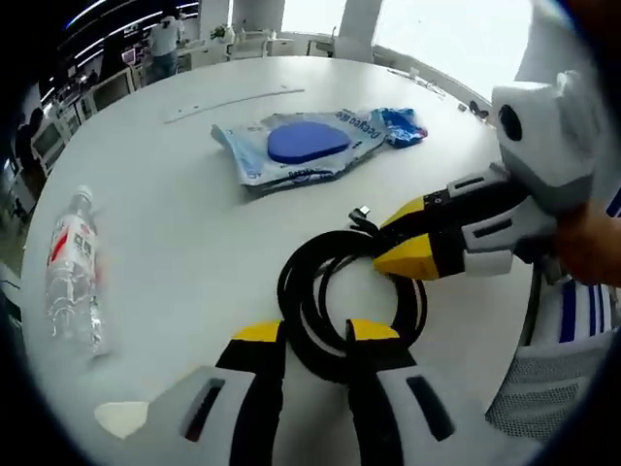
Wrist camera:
### What's the depth of the round white worktop at (194, 224) in this frame? Round it. Use a full sentence.
In camera coordinates, the round white worktop at (194, 224) has a depth of 15 cm.

### How far apart, point to point, are the round white worktop at (194, 224) and pixel (297, 386)? Round it. Use a full sentence.
A straight line from the round white worktop at (194, 224) to pixel (297, 386) would be 15 cm long.

### What's the camera's distance to pixel (297, 386)? Round it. Use a full sentence.
Pixel (297, 386) is at a depth of 10 cm.

### Kindly provide the distance between pixel (458, 196) and pixel (336, 118). Round it. Use a full sentence.
The segment joining pixel (458, 196) and pixel (336, 118) has a length of 23 cm.

### Give the depth of pixel (444, 310) relative to the camera. Round it. Use a full sentence.
Pixel (444, 310) lies at roughly 14 cm from the camera.

### What distance separates pixel (336, 118) from the camera? Round it. Use a full sentence.
In camera coordinates, pixel (336, 118) has a depth of 28 cm.

### farther from camera: pixel (458, 196) or pixel (183, 135)? Use a full sentence.
Seen from the camera, of pixel (458, 196) and pixel (183, 135) the further one is pixel (183, 135).

### I want the one farther from the camera, pixel (282, 91) or pixel (413, 171). Use a full sentence.
Measured from the camera, the farther of pixel (282, 91) and pixel (413, 171) is pixel (282, 91).

